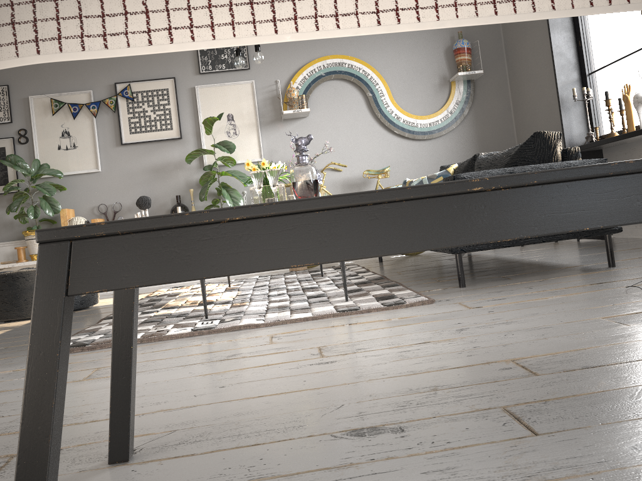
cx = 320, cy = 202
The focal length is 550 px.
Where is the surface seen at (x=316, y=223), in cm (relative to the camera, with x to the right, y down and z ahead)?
(-1, 3, 75)

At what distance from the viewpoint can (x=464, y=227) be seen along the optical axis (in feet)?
2.51

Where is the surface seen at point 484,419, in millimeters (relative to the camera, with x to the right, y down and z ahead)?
(321, 425, 1087)

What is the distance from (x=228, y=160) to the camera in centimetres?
534

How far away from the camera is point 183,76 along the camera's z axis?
5.44 metres

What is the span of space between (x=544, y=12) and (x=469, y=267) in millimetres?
3333

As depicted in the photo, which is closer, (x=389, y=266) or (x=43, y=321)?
(x=43, y=321)

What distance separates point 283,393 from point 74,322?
2408 millimetres

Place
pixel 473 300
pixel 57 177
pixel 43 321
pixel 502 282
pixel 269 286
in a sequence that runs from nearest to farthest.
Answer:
1. pixel 43 321
2. pixel 473 300
3. pixel 502 282
4. pixel 269 286
5. pixel 57 177

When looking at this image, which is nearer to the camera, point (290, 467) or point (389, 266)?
point (290, 467)

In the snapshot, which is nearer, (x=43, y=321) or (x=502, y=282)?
(x=43, y=321)

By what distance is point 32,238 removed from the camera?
16.2 ft

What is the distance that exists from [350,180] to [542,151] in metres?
2.56

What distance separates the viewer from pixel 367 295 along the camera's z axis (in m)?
2.87

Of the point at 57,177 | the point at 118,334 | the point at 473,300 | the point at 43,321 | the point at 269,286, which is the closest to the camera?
the point at 43,321

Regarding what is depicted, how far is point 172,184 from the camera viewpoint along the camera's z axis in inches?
212

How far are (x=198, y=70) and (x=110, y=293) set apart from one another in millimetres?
2294

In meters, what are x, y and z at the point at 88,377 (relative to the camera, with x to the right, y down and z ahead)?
(-0.78, 0.59, 1.85)

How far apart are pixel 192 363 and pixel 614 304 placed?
1.51 metres

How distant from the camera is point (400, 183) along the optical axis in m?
5.57

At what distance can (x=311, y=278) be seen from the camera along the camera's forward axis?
409 centimetres

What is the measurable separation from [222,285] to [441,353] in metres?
2.95

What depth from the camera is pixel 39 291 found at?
71 centimetres
